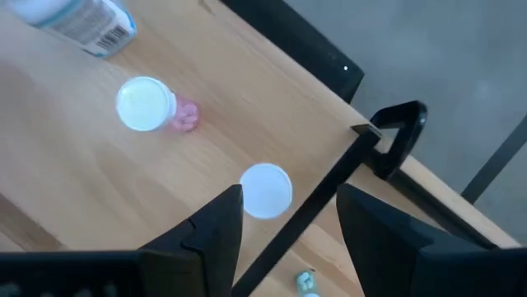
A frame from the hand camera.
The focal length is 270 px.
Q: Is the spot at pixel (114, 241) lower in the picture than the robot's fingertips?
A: Yes.
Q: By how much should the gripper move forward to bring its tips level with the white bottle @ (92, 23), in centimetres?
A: 7.3 centimetres.
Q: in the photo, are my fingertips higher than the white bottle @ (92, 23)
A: No.
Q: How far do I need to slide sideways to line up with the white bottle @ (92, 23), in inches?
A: Left 4.5 inches.
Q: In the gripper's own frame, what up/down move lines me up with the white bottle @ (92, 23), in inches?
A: Up 2.8 inches.
